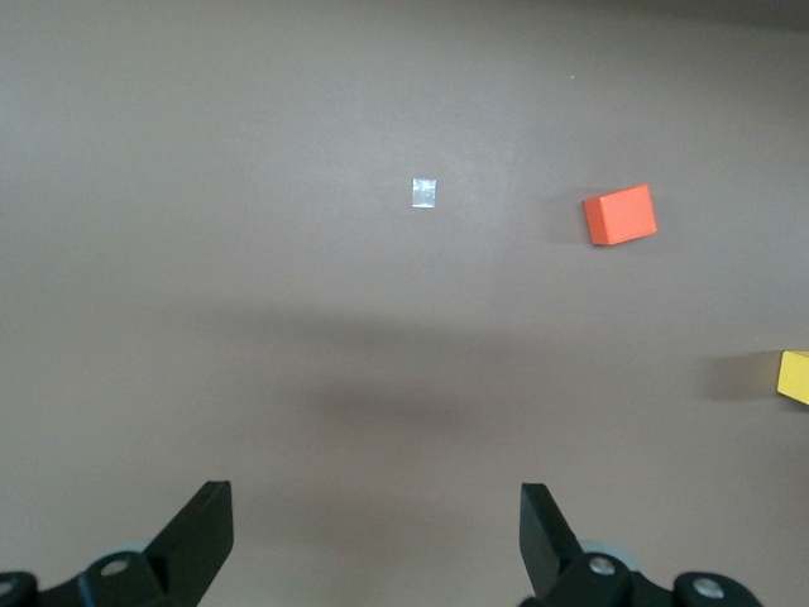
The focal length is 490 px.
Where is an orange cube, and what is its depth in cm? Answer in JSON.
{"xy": [620, 215], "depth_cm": 48.5}
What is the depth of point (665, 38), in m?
0.507
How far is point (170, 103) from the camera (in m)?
0.514
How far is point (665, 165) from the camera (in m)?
0.524
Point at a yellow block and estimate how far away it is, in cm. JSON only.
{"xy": [790, 369], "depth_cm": 54.3}
